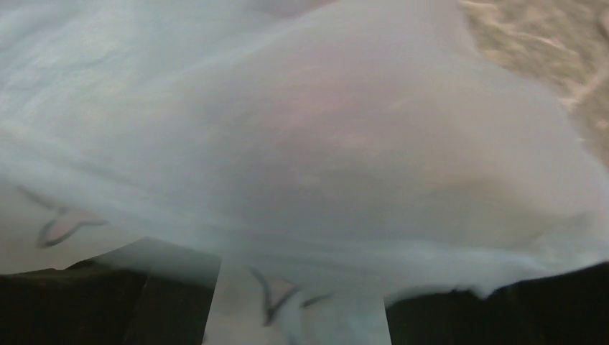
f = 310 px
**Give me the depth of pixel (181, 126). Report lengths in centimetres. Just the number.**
20.6

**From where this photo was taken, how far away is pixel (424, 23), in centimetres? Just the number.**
25.0

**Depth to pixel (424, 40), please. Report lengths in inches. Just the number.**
9.8

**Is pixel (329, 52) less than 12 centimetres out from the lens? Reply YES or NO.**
NO

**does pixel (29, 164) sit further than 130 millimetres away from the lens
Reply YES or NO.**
YES

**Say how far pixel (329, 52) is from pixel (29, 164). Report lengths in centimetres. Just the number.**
20.9

